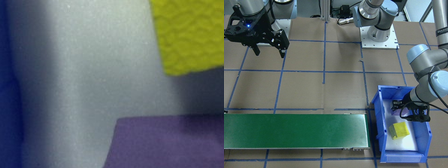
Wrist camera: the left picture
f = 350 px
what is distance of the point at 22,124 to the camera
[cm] Estimated at 17.8 centimetres.
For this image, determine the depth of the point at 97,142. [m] Roughly 0.177 metres.
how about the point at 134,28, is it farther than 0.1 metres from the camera Yep.
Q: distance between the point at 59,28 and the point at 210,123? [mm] That's roughly 81 millimetres.
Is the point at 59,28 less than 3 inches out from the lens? Nope.
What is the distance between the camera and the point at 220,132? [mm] It's roughly 143 millimetres from the lens.
